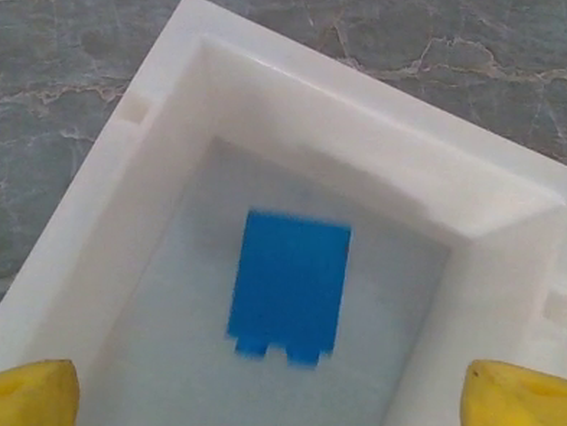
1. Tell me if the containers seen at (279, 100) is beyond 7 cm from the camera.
yes
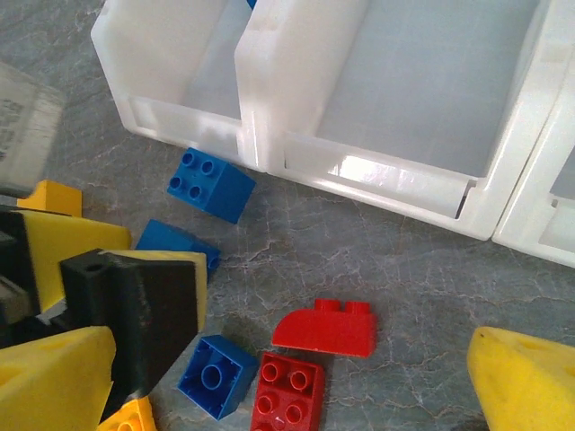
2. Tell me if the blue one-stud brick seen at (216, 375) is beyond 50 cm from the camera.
no
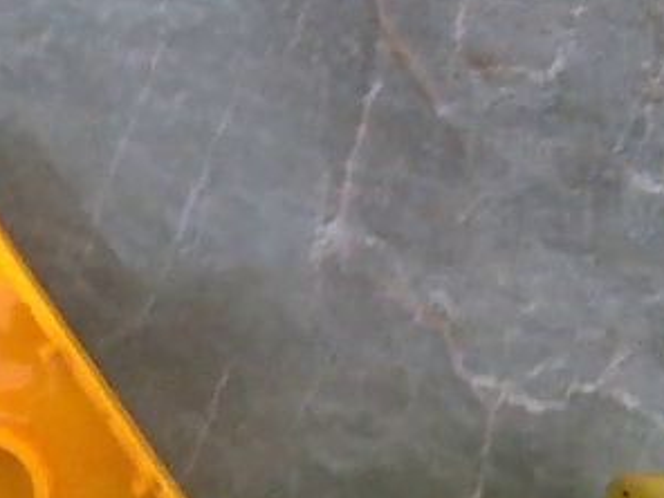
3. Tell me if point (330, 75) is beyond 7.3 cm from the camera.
yes
